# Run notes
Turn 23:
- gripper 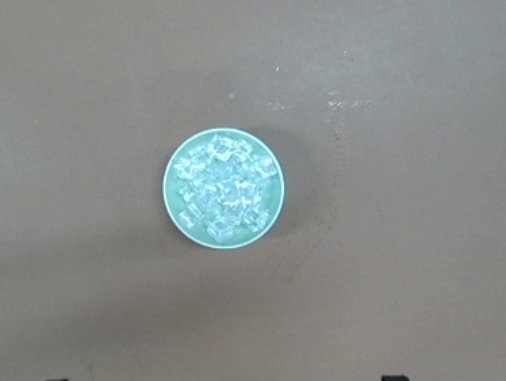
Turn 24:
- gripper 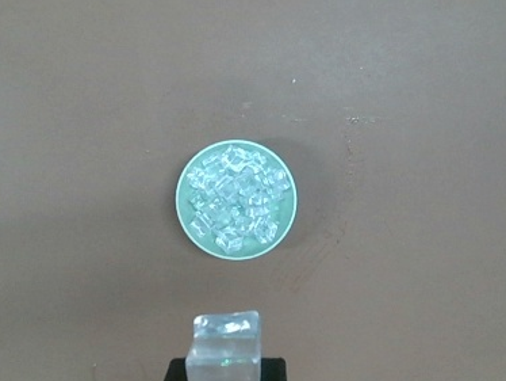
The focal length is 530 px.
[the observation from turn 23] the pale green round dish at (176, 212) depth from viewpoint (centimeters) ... 58.9
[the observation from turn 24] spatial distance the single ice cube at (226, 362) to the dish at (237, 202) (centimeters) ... 44.9
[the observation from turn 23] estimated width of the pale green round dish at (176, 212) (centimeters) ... 13.6
